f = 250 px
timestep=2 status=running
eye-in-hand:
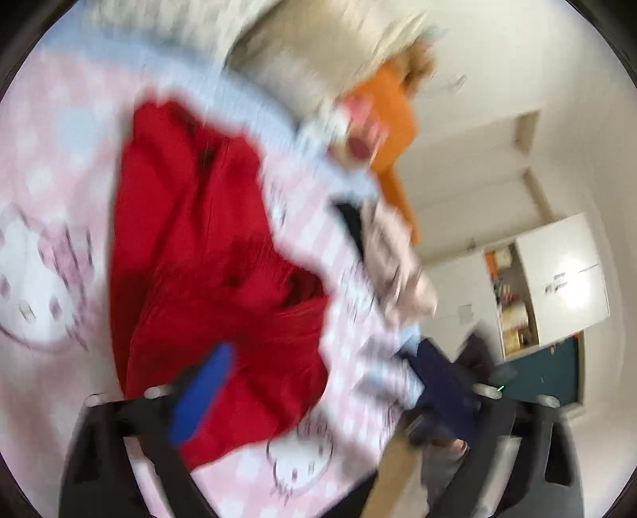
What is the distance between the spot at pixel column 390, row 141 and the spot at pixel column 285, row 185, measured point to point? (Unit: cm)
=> ~78.7 centimetres
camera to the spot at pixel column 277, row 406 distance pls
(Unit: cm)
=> ~25.7 centimetres
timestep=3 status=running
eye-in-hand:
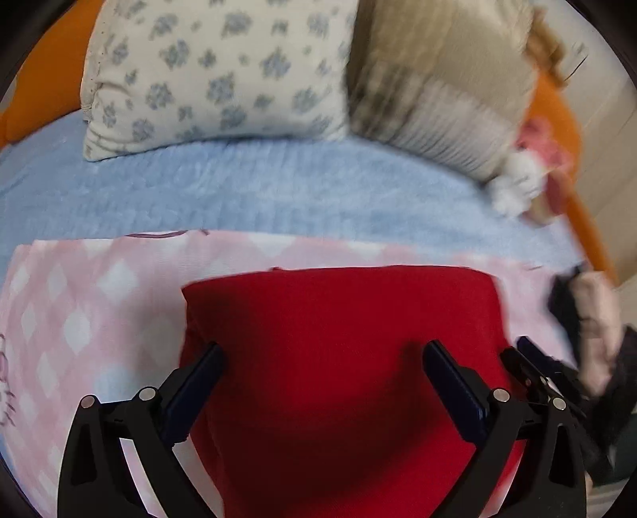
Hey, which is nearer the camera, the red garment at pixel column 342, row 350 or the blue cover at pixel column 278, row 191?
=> The red garment
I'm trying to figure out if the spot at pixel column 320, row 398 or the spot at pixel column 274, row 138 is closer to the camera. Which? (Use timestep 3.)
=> The spot at pixel column 320, row 398
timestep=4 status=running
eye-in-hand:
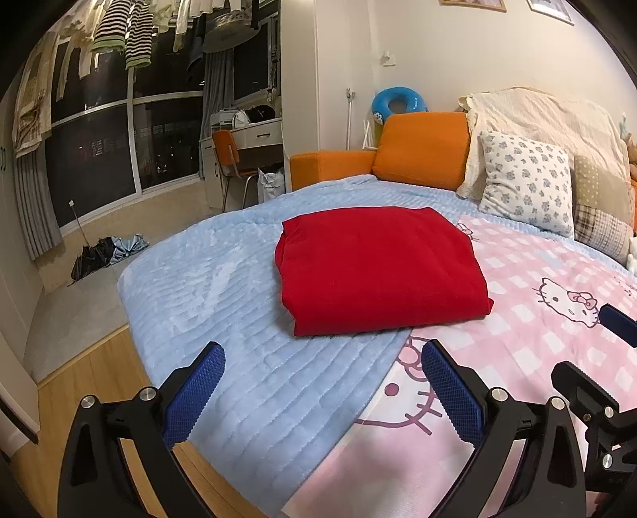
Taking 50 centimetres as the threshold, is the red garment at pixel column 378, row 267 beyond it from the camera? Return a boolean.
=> False
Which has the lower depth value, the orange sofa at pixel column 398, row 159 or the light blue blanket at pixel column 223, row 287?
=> The light blue blanket
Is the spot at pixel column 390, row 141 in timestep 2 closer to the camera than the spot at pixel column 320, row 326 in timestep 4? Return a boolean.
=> False
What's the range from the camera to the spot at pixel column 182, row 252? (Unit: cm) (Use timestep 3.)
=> ~19.4 centimetres
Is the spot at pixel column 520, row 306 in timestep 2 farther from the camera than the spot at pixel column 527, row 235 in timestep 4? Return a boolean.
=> True
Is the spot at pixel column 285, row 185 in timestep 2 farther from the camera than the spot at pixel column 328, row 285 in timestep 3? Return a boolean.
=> True
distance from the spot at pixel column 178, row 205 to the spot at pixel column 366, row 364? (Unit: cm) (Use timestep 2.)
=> ~52.0 centimetres
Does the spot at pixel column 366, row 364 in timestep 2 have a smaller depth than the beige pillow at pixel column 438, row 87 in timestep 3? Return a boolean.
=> False
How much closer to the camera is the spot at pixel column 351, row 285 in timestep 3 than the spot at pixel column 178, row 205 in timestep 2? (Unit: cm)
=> 9.8 centimetres
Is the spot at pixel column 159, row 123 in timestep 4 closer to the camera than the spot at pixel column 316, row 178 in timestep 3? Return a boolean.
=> False
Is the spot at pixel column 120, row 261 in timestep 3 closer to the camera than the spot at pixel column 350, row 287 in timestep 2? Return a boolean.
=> True
